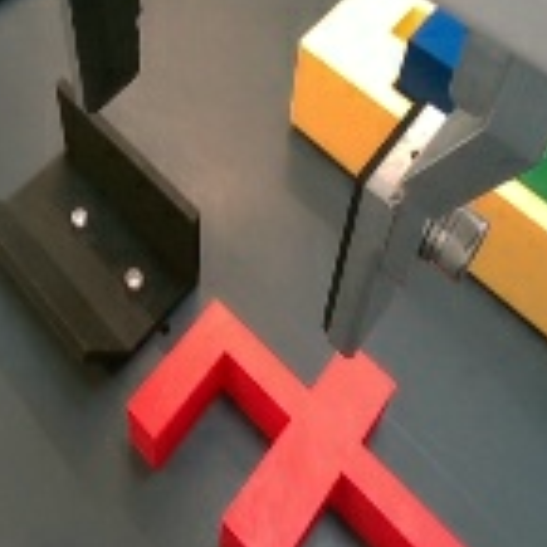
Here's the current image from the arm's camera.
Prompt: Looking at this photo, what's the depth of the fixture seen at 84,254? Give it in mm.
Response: The fixture seen at 84,254 sits about 346 mm away.

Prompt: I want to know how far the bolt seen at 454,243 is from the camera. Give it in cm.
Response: I'd estimate 12.0 cm.

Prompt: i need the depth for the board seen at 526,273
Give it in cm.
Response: It's about 35.5 cm away.

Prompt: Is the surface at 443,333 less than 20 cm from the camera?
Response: no

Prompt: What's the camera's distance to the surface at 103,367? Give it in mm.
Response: 321 mm from the camera.

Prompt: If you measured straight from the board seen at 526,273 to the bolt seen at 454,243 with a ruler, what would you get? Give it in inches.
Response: approx 10.1 in

